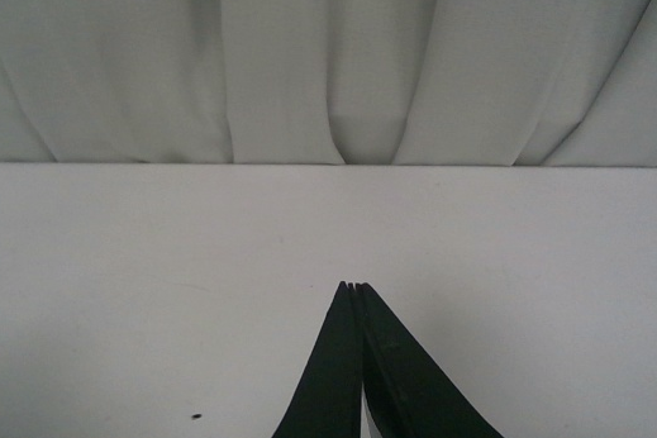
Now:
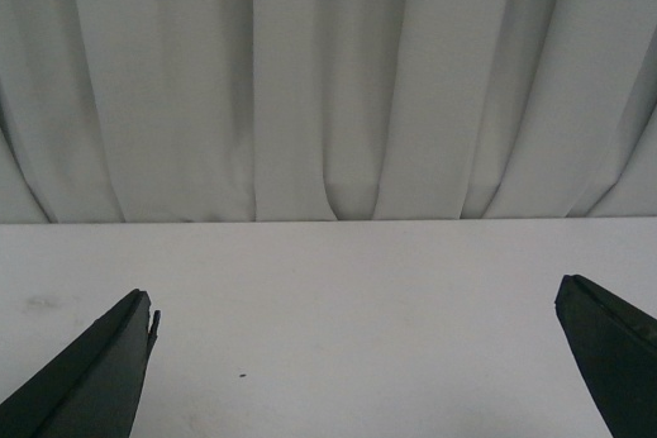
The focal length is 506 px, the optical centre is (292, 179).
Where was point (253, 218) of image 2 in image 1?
[230, 159]
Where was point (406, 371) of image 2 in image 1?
hidden
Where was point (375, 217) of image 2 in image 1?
[397, 160]
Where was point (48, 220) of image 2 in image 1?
out of view
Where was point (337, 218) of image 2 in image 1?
[344, 161]
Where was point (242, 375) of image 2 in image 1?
[195, 416]
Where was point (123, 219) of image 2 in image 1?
[53, 158]
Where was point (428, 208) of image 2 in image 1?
[474, 152]
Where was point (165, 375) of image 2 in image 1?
[80, 411]
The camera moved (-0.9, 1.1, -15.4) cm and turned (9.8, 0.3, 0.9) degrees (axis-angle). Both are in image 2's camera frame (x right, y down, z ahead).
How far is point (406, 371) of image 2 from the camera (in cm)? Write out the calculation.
Same point in image 1: hidden, so can't triangulate
Estimated depth ~ 38.3 cm
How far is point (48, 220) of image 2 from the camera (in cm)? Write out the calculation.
Same point in image 1: out of view, so can't triangulate
Estimated depth ~ 54.8 cm
